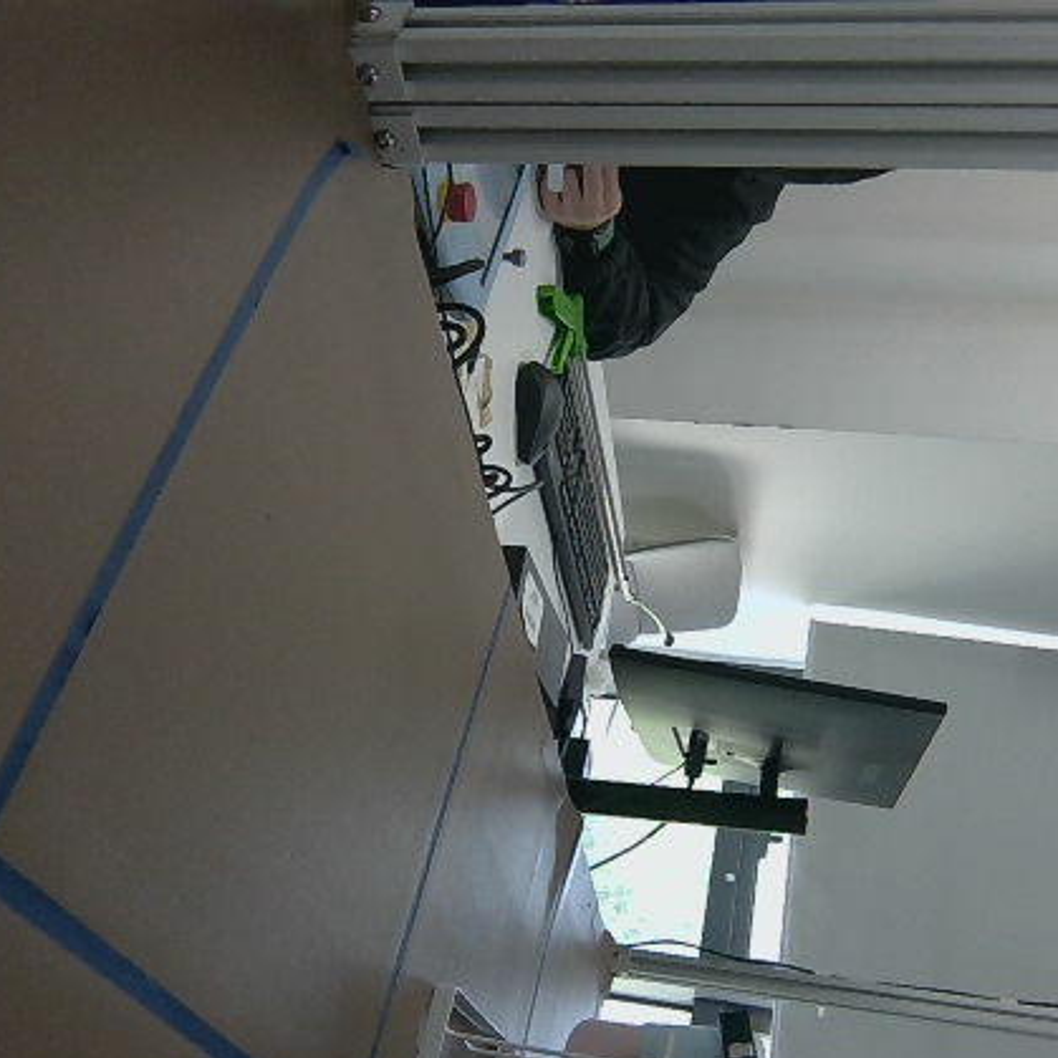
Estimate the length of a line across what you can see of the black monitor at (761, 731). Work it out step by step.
Physical span ≈ 31.4 cm
Edges: (625, 706), (917, 760)
Apparent span = sqrt((917 - 625)^2 + (760 - 706)^2) = 297 px
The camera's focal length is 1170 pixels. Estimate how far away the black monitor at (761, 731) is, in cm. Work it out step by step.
Distance = focal length * physical span / apparent span = 1170 * 31.4 / 297 = 123.7 cm
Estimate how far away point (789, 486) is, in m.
2.588
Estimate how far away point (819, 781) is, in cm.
138.8
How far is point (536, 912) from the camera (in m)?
1.063
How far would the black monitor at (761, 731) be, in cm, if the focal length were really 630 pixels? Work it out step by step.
Distance = focal length * physical span / apparent span = 630 * 31.4 / 297 = 66.6 cm
